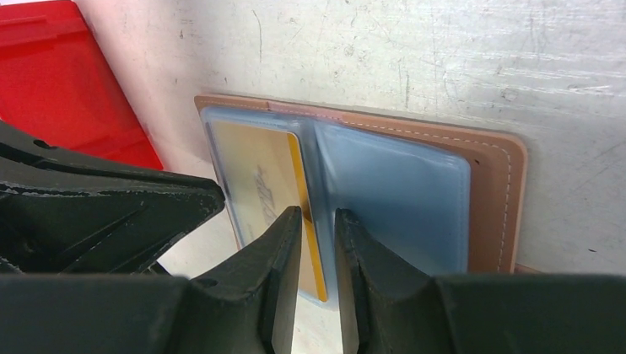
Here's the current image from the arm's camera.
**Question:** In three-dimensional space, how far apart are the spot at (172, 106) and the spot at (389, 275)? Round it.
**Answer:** 20 centimeters

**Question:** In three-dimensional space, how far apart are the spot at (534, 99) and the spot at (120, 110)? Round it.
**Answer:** 29 centimeters

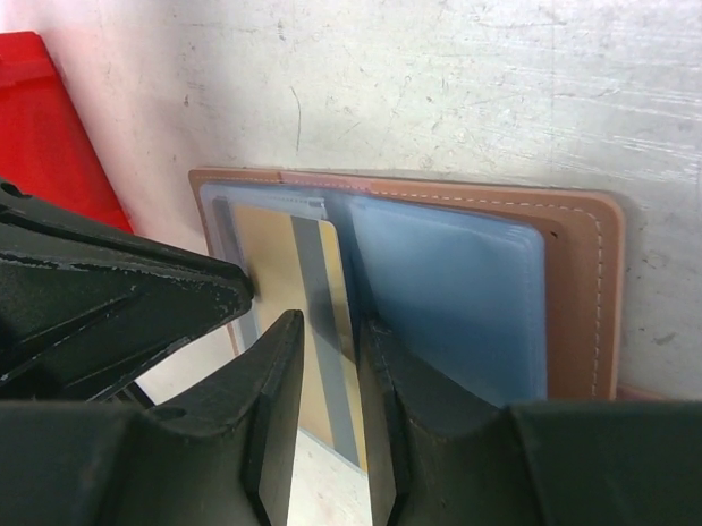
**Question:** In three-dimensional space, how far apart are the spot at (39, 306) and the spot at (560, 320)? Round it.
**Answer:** 14 centimeters

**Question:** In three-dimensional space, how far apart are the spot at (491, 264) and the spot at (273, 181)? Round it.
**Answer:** 8 centimeters

